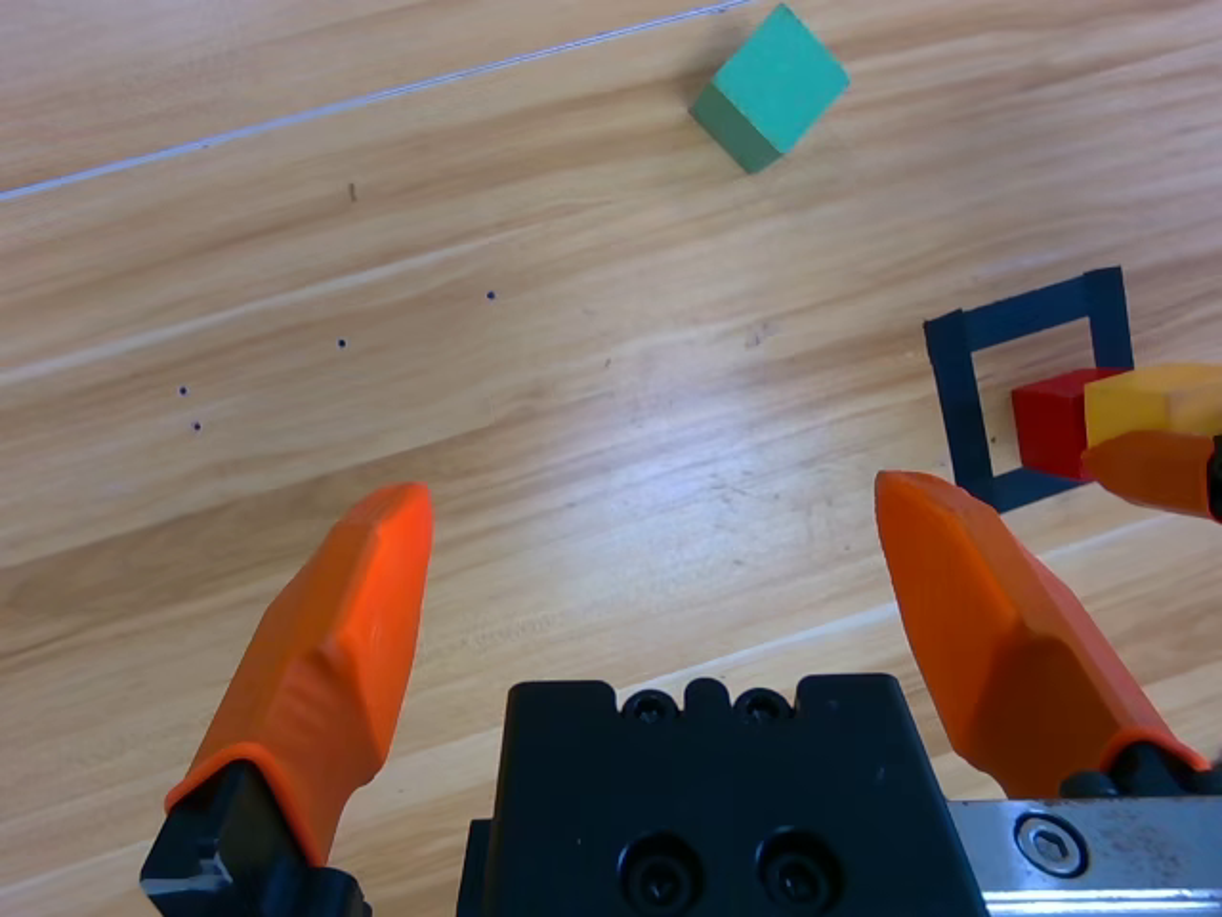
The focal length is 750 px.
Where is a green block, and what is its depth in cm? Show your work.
Location: (783, 77)
Endpoints: (733, 57), (808, 125)
Apparent size = √((808 − 733)² + (125 − 57)²) = 101 px
True size ≈ 3.8 cm
Distance from the camera = focal length × true size / apparent size = 750 × 3.8 / 101 = 28.2 cm
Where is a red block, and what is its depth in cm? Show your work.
Location: (1051, 409)
Endpoints: (1046, 472), (1070, 372)
Apparent size = √((1070 − 1046)² + (472 − 372)²) = 103 px
True size ≈ 4.8 cm
Distance from the camera = focal length × true size / apparent size = 750 × 4.8 / 103 = 35.0 cm
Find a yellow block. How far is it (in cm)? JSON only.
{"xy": [1177, 396], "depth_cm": 27.9}
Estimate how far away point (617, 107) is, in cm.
31.8
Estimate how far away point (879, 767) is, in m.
0.07
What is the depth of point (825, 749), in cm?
7.1
